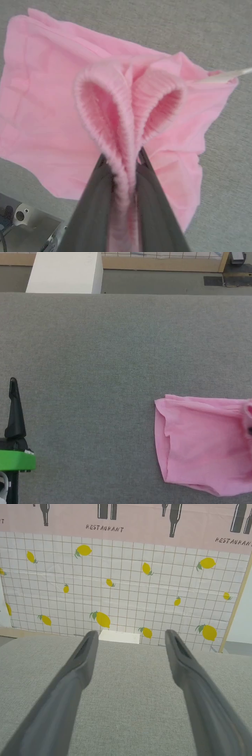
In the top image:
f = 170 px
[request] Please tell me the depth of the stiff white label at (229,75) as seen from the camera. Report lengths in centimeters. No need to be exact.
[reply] 17
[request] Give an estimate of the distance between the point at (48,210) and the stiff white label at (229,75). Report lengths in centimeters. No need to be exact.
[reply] 25
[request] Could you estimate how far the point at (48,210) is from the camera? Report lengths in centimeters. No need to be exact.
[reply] 21
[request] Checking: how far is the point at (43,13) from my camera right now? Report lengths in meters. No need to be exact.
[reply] 0.17
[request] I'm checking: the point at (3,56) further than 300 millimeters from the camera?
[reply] no
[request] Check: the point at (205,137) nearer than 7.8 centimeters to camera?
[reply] no
